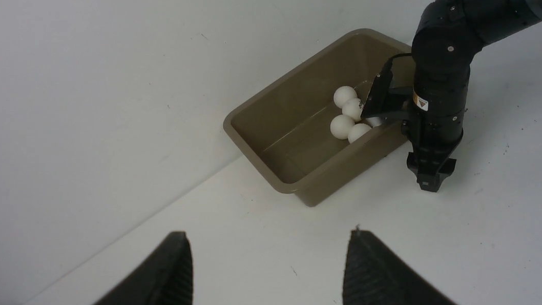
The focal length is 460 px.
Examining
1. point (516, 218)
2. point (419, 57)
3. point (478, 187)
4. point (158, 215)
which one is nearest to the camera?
point (419, 57)

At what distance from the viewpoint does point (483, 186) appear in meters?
0.62

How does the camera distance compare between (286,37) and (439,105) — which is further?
(286,37)

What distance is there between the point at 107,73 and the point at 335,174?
0.34 metres

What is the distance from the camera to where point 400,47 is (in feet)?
2.38

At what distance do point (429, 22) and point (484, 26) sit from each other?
51 mm

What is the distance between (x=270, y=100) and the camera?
767 mm

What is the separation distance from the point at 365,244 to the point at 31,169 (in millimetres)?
651

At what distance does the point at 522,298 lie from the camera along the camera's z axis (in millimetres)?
510

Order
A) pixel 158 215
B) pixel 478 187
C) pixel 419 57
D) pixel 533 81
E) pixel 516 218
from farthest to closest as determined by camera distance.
pixel 158 215, pixel 533 81, pixel 478 187, pixel 516 218, pixel 419 57

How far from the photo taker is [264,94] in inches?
29.83

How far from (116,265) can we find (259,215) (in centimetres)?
25.1

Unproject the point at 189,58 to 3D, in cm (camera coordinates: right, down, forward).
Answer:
(-12.0, -13.9, 68.1)

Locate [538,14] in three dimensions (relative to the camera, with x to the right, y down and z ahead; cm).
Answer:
(23.8, -12.3, 41.8)

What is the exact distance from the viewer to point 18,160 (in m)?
0.63

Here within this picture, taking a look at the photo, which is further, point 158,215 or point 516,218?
point 158,215

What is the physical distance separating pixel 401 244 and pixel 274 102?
1.019 ft

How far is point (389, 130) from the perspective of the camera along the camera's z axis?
648 millimetres

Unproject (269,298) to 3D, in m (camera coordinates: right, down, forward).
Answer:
(-0.002, 0.192, 0.612)

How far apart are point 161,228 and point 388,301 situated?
2.355 ft

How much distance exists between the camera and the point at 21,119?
606 millimetres

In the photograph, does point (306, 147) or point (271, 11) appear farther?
point (306, 147)

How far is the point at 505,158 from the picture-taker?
634 mm
